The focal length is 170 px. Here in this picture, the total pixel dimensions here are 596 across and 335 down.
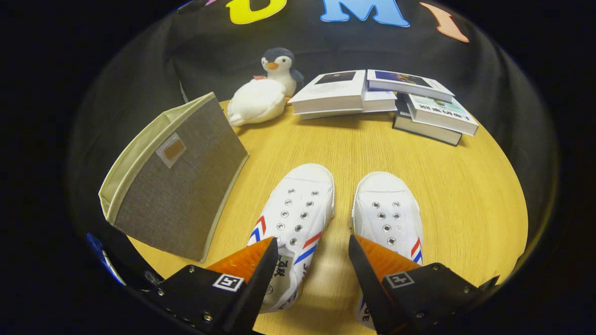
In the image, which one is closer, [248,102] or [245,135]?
[248,102]

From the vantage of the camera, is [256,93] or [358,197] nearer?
[358,197]

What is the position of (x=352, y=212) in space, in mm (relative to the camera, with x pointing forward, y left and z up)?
(189, -66, -64)

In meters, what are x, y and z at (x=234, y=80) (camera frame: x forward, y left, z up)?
(0.694, 0.328, 0.505)

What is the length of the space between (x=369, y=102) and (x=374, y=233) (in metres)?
0.312

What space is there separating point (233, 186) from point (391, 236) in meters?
0.287

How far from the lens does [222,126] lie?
0.264m

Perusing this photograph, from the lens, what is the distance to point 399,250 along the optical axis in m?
0.121

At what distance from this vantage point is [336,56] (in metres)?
0.510

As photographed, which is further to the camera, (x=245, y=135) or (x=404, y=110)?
(x=245, y=135)

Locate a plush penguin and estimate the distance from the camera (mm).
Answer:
(267, 94), 381 mm

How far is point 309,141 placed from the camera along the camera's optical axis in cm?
34.5

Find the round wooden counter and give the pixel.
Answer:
(455,199)

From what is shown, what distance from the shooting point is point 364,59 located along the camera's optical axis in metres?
0.482

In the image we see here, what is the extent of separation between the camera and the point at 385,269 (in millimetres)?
75

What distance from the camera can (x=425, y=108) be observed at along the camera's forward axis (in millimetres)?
249

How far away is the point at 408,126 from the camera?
0.297m

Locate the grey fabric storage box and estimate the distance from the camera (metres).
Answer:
[181, 189], 0.190 metres

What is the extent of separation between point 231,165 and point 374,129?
12.04 inches

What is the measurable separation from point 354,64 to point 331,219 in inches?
25.78
